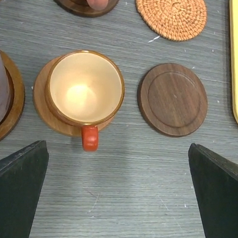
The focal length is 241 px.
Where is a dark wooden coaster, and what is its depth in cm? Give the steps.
Pixel: (172, 100)
Edge pixels: (172, 63), (172, 136)
Size in the image = 136 - 63 = 73 px
Actual size ~ 8.8 cm
Distance from the camera = focal length * actual size / size in the image = 241 * 8.8 / 73 = 29.1 cm
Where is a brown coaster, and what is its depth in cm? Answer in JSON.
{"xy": [11, 103], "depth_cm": 22.7}
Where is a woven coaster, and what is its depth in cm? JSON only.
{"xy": [171, 5], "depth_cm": 30.7}
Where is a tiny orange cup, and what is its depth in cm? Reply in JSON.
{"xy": [86, 88], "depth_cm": 19.9}
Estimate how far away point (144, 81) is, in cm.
27.5
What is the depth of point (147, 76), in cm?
27.8
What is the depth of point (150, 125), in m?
0.272
